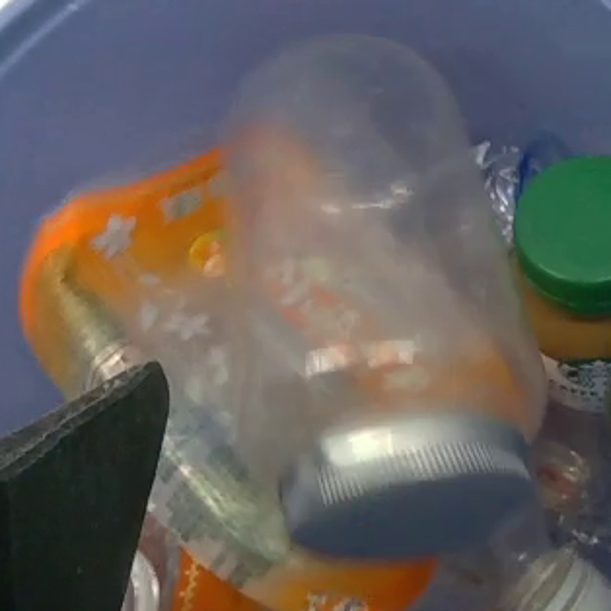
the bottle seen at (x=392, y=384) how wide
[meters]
0.067 m

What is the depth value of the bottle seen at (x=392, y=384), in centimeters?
16.1 cm

